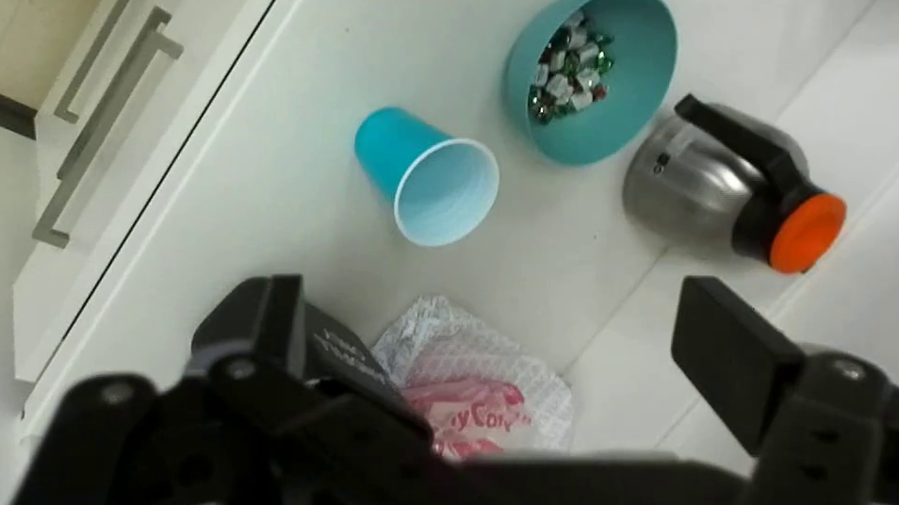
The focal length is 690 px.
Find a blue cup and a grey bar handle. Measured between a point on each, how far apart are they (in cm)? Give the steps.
Blue cup: pixel (433, 171), depth ≈ 58.5 cm
Grey bar handle: pixel (153, 44), depth ≈ 65.2 cm
Difference across the image ≈ 28.6 cm
Depth difference = 65.2 − 58.5 = 6.7 cm
Straight-line distance = √(difference across the image² + depth difference²) = √(28.6² + 6.7²) = 29.4 cm
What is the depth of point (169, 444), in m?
0.110
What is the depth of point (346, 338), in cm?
68.3
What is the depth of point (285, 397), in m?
0.108
